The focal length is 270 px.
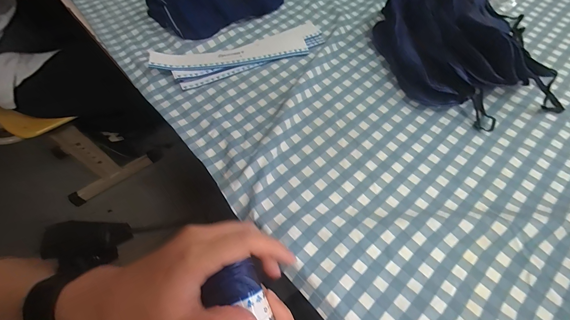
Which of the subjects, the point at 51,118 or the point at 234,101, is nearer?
the point at 234,101

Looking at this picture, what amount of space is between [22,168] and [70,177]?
180 millimetres

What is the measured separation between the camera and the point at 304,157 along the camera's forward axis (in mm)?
293

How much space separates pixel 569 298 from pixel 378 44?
1.120ft

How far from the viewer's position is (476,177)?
0.273m

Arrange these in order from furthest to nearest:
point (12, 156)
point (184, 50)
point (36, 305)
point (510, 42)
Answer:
point (12, 156) → point (184, 50) → point (510, 42) → point (36, 305)

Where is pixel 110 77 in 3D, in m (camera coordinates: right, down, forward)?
(-0.509, -0.240, 0.776)

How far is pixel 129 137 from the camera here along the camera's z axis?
1.125 m

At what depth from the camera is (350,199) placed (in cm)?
26.4

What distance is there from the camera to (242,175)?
0.267 meters

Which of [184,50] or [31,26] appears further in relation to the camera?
[31,26]

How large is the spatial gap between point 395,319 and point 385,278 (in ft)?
0.098

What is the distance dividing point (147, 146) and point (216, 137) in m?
1.005

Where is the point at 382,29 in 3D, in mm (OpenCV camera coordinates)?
(140, -189, 384)

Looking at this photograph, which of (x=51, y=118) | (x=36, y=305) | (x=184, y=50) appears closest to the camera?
(x=36, y=305)

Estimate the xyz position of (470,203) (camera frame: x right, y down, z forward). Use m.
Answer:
(0.180, 0.042, 0.259)

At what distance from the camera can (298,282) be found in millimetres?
230

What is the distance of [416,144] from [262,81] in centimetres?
20.7

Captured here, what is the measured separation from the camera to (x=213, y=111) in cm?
32.9

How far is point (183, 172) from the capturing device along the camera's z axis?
1.372 metres

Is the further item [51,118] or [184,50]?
[51,118]

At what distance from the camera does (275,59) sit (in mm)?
378

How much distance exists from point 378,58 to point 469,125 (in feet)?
0.491
